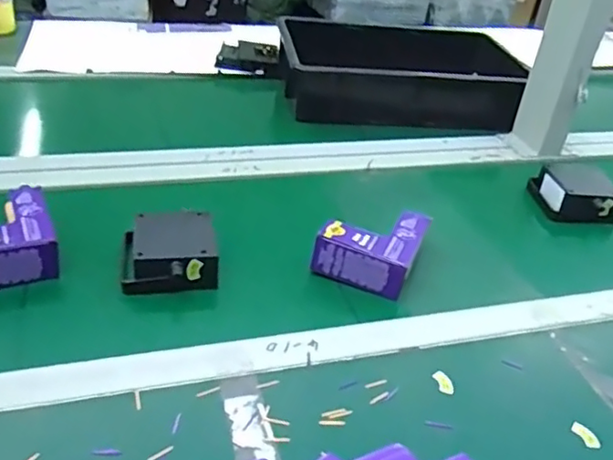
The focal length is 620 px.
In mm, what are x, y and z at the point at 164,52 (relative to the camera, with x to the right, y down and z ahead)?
(-292, -365, 1283)

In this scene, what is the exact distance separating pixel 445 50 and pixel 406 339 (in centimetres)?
72.4

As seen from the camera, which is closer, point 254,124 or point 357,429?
point 357,429

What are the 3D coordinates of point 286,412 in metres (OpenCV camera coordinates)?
(-0.015, 0.142, 0.482)

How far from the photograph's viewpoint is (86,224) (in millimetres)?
611

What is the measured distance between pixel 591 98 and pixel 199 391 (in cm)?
117.5

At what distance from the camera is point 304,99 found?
37.41 inches

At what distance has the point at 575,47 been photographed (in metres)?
0.847

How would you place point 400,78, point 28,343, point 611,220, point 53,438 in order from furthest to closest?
point 400,78 > point 611,220 > point 28,343 > point 53,438

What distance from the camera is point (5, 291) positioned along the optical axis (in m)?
0.579

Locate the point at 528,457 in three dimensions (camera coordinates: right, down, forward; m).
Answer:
(0.168, 0.172, 0.471)

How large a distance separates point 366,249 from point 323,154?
0.307 m

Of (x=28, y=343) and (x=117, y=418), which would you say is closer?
(x=117, y=418)

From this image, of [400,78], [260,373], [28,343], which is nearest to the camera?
[260,373]

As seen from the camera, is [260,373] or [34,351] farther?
[34,351]

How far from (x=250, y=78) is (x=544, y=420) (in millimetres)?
811

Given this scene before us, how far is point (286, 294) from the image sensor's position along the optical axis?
0.642 meters

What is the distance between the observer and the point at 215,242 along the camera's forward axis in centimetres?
62.3

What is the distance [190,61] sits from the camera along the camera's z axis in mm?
1284

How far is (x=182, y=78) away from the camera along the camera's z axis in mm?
1080

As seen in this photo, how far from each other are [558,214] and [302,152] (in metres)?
0.354

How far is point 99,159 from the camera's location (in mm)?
757

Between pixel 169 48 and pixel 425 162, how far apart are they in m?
0.678
